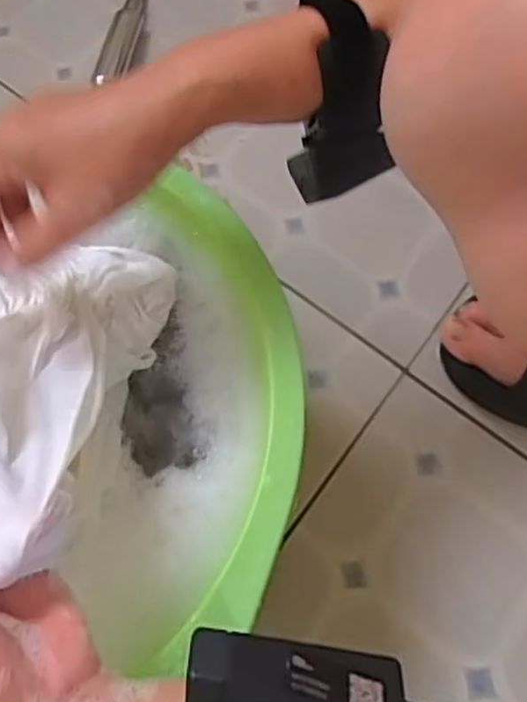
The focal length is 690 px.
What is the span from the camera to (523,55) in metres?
0.183

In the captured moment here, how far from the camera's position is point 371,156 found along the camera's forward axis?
358 millimetres

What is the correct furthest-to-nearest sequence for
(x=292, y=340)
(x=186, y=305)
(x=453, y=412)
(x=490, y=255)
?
(x=453, y=412), (x=186, y=305), (x=292, y=340), (x=490, y=255)

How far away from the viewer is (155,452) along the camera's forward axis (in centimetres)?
44.7

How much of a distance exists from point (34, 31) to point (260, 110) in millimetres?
499

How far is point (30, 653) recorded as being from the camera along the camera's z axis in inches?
10.88

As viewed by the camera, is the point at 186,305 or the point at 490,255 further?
the point at 186,305

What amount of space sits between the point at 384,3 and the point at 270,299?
180 mm

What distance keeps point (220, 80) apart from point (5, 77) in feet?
1.589

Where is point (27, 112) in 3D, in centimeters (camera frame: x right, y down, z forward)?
(-11.8, -12.0, 31.8)

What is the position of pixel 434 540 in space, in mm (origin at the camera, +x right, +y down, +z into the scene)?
(121, 130, 556)

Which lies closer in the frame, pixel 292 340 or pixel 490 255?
pixel 490 255

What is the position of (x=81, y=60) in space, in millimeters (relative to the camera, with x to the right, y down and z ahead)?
(-198, -319, 691)

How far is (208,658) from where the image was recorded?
241 millimetres

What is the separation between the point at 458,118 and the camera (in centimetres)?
21.0

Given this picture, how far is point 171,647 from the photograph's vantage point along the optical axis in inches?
14.13

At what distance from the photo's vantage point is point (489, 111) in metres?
0.200

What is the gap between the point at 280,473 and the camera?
38.9 cm

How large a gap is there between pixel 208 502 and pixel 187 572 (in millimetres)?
39

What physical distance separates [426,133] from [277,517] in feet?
0.740

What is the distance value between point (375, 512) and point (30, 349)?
0.294 m

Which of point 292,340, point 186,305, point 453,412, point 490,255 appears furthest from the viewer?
point 453,412
